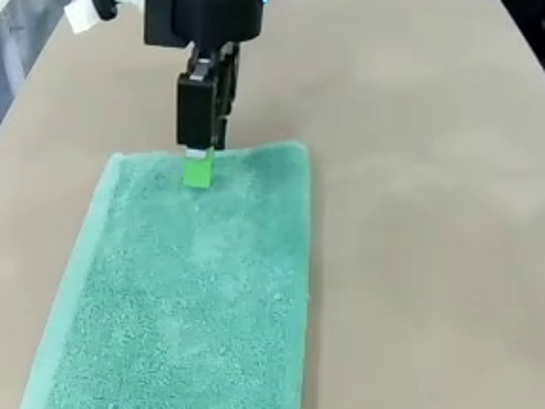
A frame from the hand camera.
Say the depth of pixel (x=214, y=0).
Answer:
49.6cm
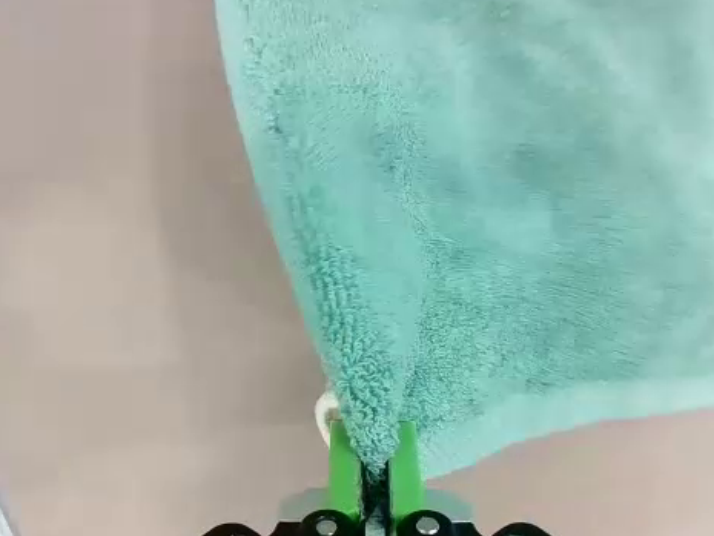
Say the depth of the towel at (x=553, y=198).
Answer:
17.8cm
